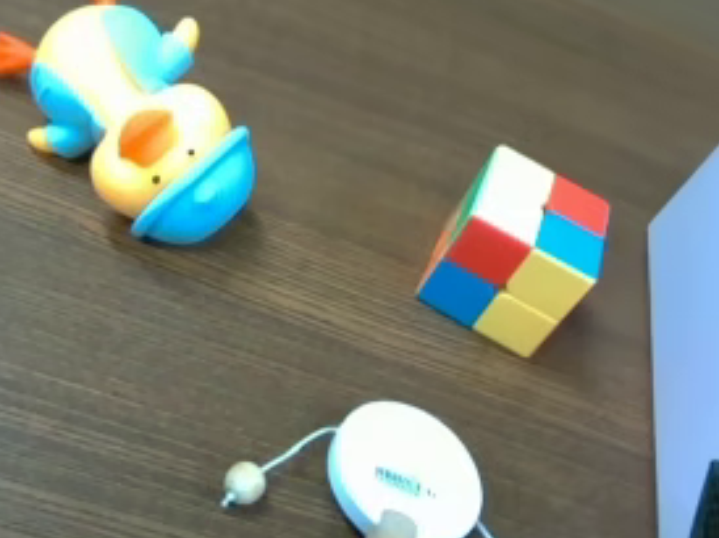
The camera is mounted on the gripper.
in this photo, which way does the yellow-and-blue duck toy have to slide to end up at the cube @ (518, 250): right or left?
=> Right.
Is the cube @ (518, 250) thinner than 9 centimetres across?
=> Yep.
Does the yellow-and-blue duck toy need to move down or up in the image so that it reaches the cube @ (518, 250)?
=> Down.
